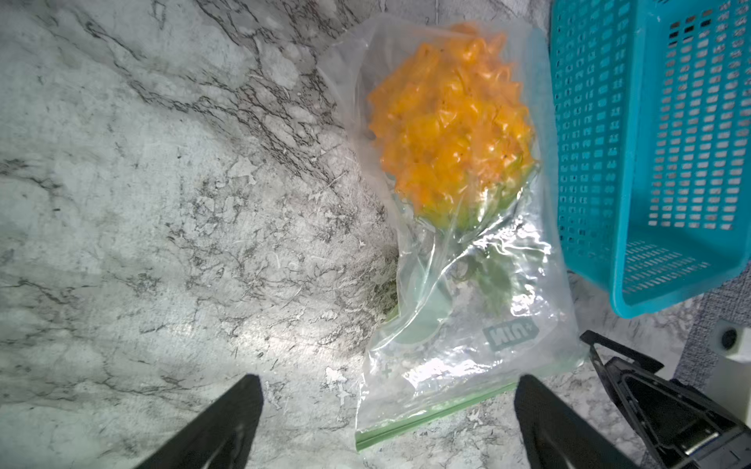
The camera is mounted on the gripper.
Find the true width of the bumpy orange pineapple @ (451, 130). Approximately 99 mm
